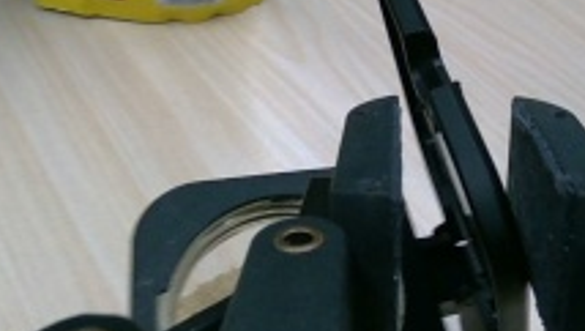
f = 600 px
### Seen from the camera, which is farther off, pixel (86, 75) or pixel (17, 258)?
pixel (86, 75)

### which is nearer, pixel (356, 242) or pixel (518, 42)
pixel (356, 242)

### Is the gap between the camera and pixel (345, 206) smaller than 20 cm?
Yes.

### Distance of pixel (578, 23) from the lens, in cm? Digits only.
36.8

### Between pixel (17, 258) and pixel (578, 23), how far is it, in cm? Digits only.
34.1

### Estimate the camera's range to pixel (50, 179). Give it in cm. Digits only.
27.1

